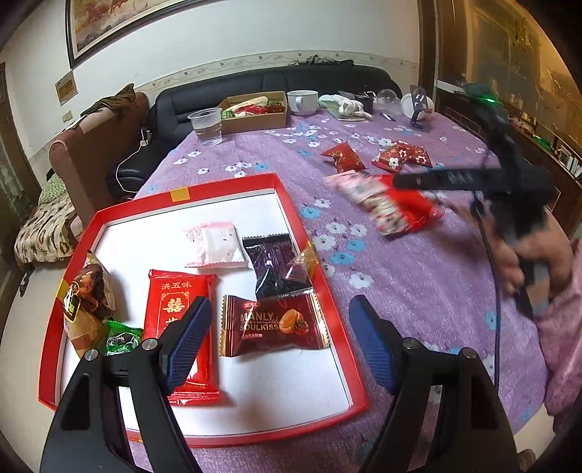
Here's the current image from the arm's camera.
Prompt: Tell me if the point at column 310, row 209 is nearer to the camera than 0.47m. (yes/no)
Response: Yes

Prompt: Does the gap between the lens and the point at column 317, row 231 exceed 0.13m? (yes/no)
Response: Yes

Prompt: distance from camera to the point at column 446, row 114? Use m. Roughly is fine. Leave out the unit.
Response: 1.03

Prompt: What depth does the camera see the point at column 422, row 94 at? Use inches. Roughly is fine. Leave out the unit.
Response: 17

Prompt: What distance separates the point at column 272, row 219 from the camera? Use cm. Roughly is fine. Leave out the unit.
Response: 25

